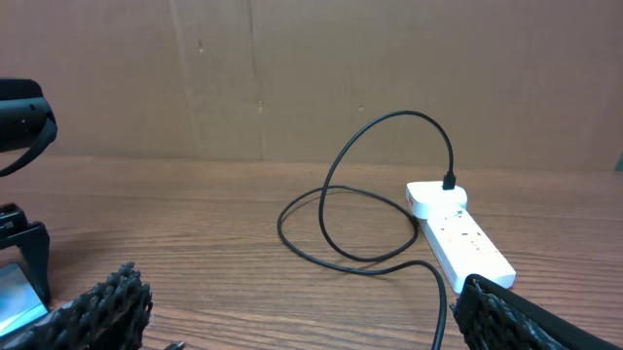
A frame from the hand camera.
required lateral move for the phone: Left.
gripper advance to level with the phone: 5.9 in.
